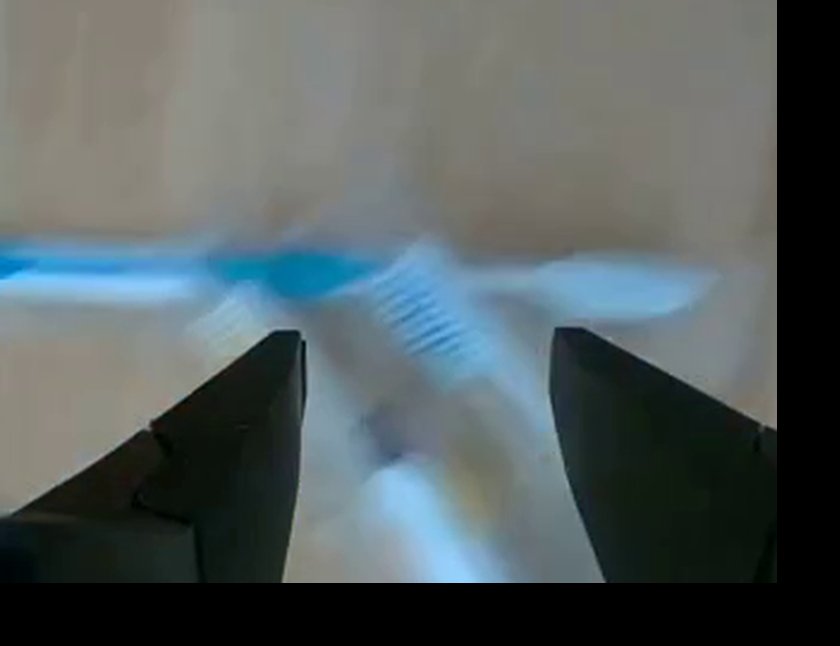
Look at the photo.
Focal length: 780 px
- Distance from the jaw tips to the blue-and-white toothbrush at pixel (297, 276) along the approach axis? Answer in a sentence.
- The approach depth from the fingertips to the blue-and-white toothbrush at pixel (297, 276) is about 7.4 cm.
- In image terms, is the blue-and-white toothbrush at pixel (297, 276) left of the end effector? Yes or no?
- Yes.
